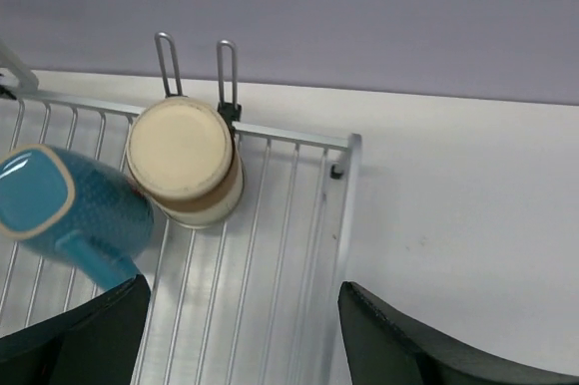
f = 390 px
To narrow the gap between the inverted mug at [66, 205] and the handleless cup at [185, 160] by nudging only the handleless cup at [185, 160], which side of the handleless cup at [185, 160] do you touch, left or right, in the camera's view?
right
Turn the picture a quarter turn clockwise: would the handleless cup at [185, 160] be above or below the inverted mug at [66, 205]?
below
